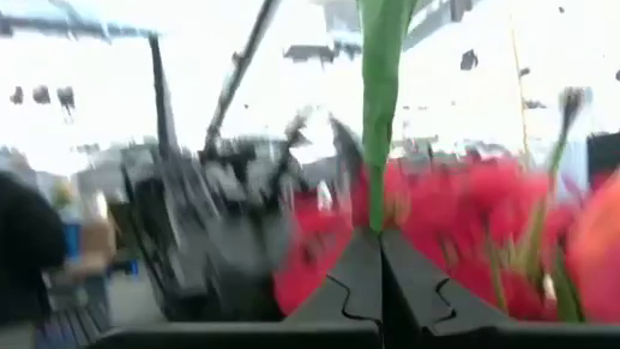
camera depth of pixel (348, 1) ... 3.32 m.
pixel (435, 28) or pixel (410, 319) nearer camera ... Pixel (410, 319).
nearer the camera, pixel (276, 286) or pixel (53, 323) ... Pixel (276, 286).
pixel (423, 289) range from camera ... 0.07 m.
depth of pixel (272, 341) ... 0.03 m.
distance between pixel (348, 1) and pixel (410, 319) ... 3.59 m.
